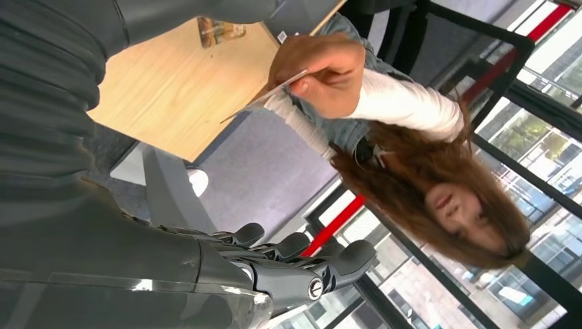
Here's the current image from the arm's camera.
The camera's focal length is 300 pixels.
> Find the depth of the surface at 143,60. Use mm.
Roughly 420 mm.
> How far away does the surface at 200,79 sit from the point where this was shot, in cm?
Roughly 50.3 cm.
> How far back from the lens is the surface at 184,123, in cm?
Roughly 54.5 cm.
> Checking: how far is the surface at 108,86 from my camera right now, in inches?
Roughly 16.1 in.
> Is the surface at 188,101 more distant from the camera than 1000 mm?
No.
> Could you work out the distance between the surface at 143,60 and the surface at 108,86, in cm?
Roughly 6.1 cm.
